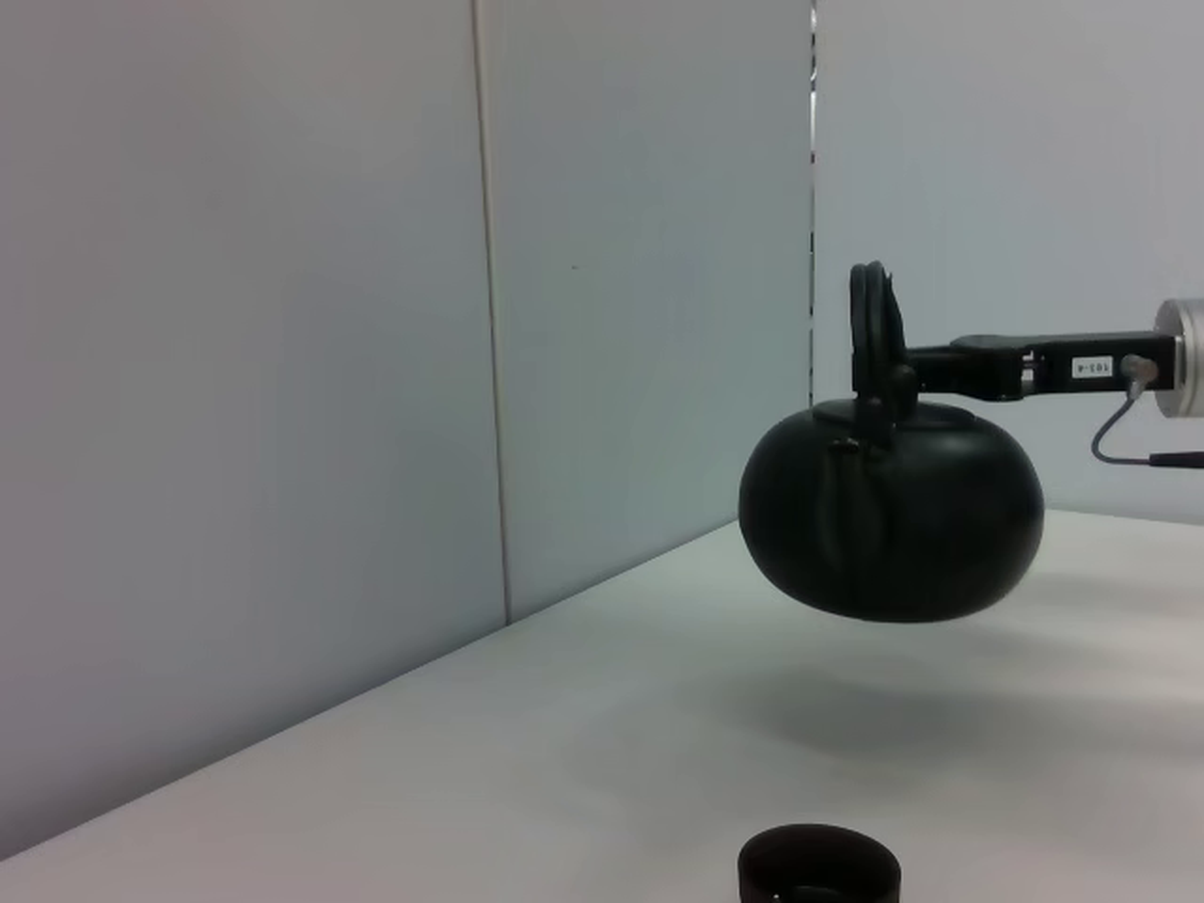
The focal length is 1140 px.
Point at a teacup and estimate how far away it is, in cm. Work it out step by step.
Location: (819, 868)
Endpoints: (738, 863), (898, 863)
Apparent size = 898 − 738 = 160 px
Physical size ≈ 5.1 cm
Depth = focal length × physical size ÷ apparent size = 1140 × 5.1 ÷ 160 = 36.3 cm
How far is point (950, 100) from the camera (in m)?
0.889
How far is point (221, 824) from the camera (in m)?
0.471
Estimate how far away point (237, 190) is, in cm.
51.5
